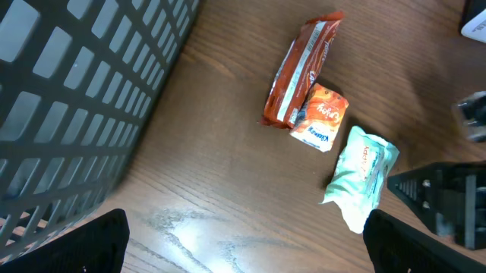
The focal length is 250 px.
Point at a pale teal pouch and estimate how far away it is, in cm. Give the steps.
Pixel: (368, 155)
Opposite edges: (343, 217), (376, 137)
Size in the image = √((376 − 343)² + (217 − 137)²) = 87 px
Physical size ≈ 11.3 cm
Depth = focal length × physical size ÷ size in the image = 250 × 11.3 ÷ 87 = 32.5 cm
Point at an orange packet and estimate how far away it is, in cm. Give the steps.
Pixel: (321, 114)
Opposite edges: (308, 143), (334, 92)
Size in the image = √((334 − 308)² + (143 − 92)²) = 57 px
Physical size ≈ 7.3 cm
Depth = focal length × physical size ÷ size in the image = 250 × 7.3 ÷ 57 = 32.0 cm
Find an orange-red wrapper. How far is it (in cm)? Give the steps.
Pixel: (301, 67)
Opposite edges: (272, 125), (326, 15)
Size in the image = √((326 − 272)² + (125 − 15)²) = 123 px
Physical size ≈ 16.0 cm
Depth = focal length × physical size ÷ size in the image = 250 × 16.0 ÷ 123 = 32.5 cm
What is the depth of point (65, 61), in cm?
13.6
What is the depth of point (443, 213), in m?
0.21
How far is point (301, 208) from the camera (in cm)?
32.9
